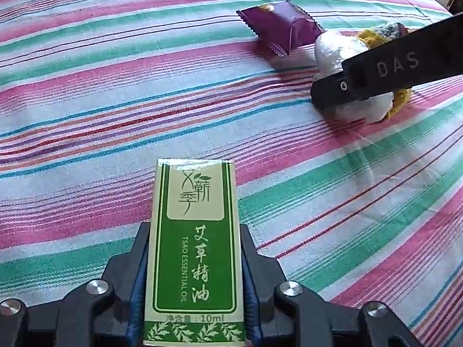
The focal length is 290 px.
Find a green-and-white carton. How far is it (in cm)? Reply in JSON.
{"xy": [193, 307], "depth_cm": 7.9}
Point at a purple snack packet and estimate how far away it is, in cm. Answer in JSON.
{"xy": [285, 27], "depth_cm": 19.1}
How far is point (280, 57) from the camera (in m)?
0.21
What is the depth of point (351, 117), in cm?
16.7
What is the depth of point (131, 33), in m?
0.21
